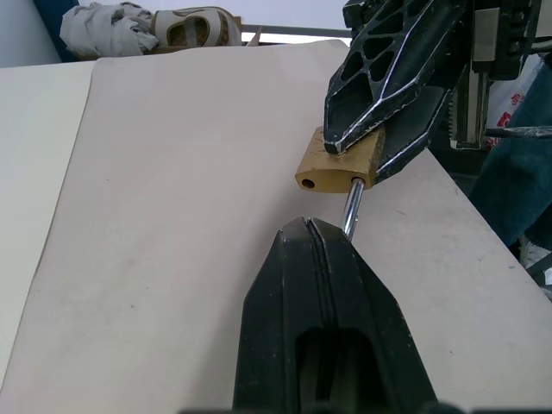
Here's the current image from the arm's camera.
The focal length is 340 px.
Question: Which lies at a shorter distance from the camera: the brass padlock at (338, 159) or the surface at (228, 177)?
Answer: brass padlock at (338, 159)

Question: Please identify which of the surface at (195, 346) and the surface at (175, 214) is nearest the camera.
Answer: surface at (195, 346)

Question: Distance of the surface at (86, 202) from the lens (millimeters)?
Answer: 297

Question: The surface at (29, 375) is how far from the camera (millimeters)?
Answer: 201

Question: Give the depth of the surface at (453, 40) relative to the camera. Use millimeters.
Answer: 119

